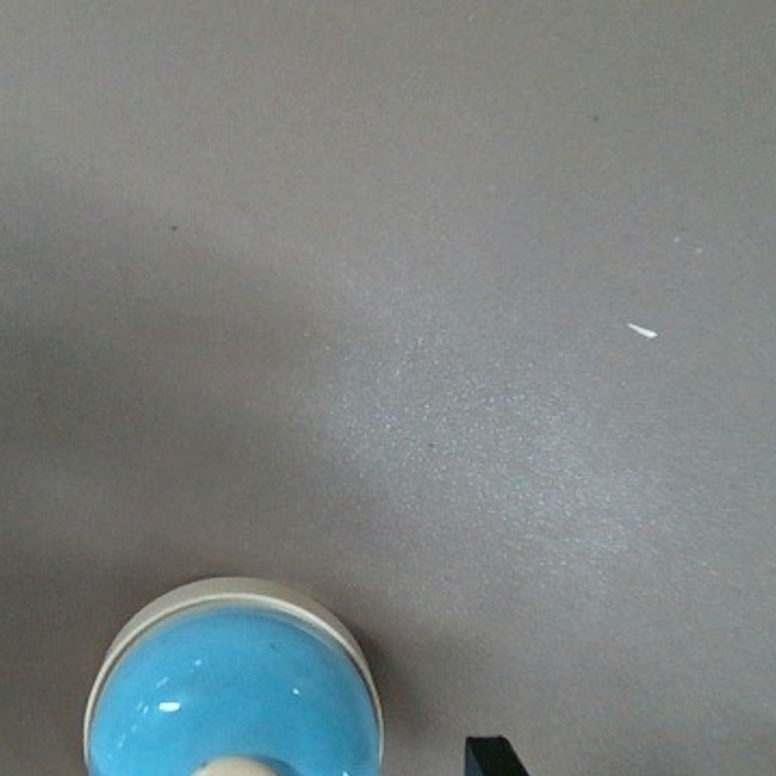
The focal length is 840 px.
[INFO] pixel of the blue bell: x=233, y=746
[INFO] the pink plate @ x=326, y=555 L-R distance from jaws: Not visible.
